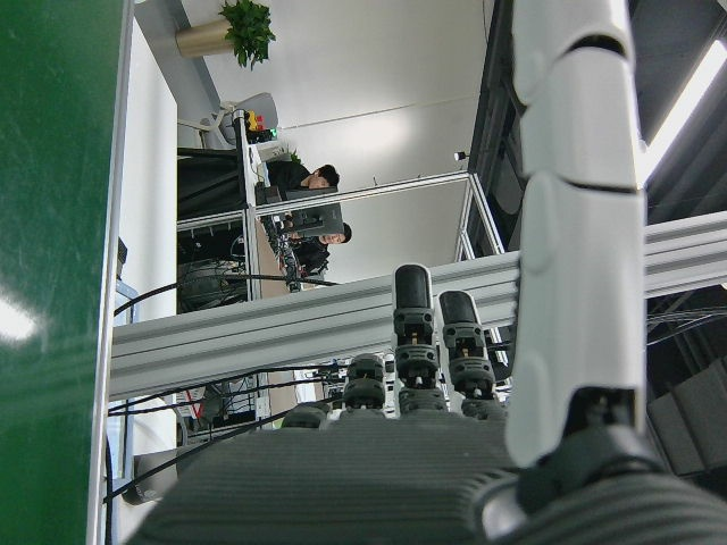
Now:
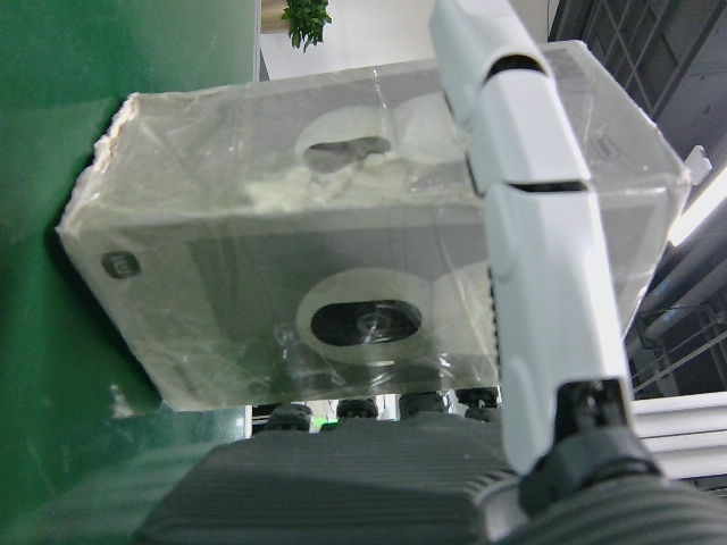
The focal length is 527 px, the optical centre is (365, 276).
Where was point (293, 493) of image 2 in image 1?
on the gripper
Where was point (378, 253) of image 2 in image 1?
out of view
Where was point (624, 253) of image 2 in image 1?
out of view
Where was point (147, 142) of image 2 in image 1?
out of view
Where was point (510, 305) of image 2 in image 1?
moved
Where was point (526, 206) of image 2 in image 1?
moved
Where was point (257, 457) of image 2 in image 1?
on the gripper
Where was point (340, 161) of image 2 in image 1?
out of view
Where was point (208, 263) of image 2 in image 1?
out of view
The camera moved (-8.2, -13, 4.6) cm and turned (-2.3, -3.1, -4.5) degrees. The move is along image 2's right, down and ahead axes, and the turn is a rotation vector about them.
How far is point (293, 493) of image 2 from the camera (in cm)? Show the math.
In image 1: it moves with the camera, so can't triangulate
Estimated depth: about 8.2 cm
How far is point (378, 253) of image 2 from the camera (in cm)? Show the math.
In image 1: out of view, so can't triangulate
Estimated depth: about 11.6 cm
